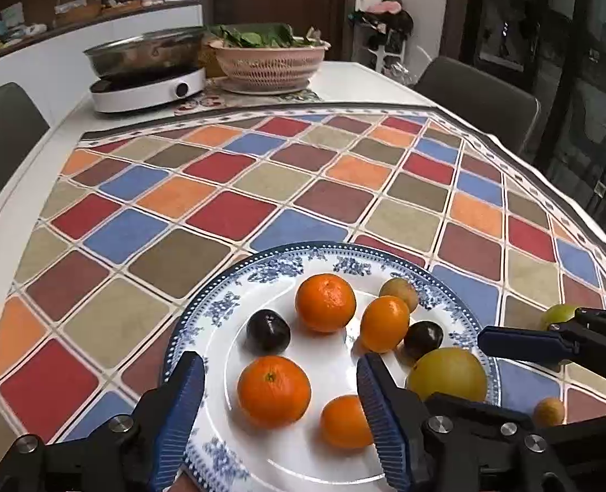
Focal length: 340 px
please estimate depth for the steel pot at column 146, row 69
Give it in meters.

0.528 m

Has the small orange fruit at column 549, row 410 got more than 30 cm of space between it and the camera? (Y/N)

N

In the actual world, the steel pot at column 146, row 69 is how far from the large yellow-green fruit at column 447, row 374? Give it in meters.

0.657 m

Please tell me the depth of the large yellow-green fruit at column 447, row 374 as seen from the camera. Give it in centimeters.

15.7 cm

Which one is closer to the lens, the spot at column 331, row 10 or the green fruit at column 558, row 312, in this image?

the green fruit at column 558, row 312

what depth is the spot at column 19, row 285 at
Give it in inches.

9.3 in

